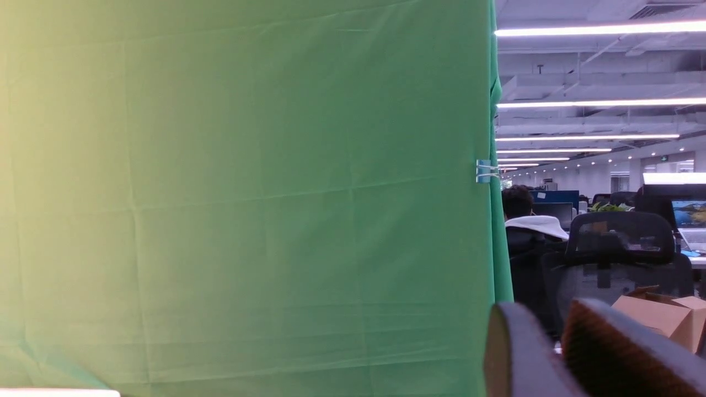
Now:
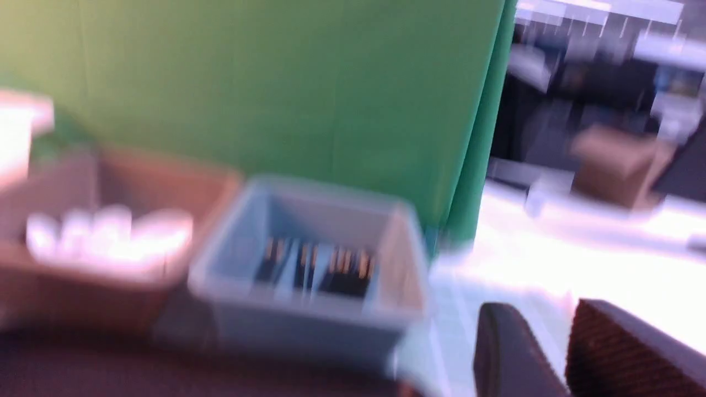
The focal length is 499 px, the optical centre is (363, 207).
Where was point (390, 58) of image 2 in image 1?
[405, 294]
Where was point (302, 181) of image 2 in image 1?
out of view
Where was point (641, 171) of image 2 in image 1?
[685, 326]
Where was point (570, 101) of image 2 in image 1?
[595, 263]
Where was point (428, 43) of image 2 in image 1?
[436, 276]
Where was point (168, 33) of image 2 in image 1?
[216, 314]
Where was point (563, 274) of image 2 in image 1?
out of view
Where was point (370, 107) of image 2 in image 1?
[398, 339]
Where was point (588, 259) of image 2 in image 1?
out of view
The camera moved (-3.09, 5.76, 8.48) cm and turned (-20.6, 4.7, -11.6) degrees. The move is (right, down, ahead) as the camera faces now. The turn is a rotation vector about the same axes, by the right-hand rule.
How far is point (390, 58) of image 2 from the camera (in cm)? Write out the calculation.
In image 1: (405, 294)
Lens distortion: small
With the camera's turn undone = (405, 294) rotated by (20.6, -4.7, 11.6) degrees = (364, 116)
Disparity in y = 116 − 58 = 58 px
Pixels from centre = 116 − 207 = -91 px
Depth = (focal length × move down − pixels from centre × move ahead) / disparity = (499 × 5.76 − (-91) × 8.48) / 58 = (2874.24 − (-771.68)) / 58 = 3645.92 / 58 = 62.9 cm
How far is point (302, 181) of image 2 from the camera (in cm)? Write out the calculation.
In image 1: out of view, so can't triangulate
Depth ≈ 69.8 cm
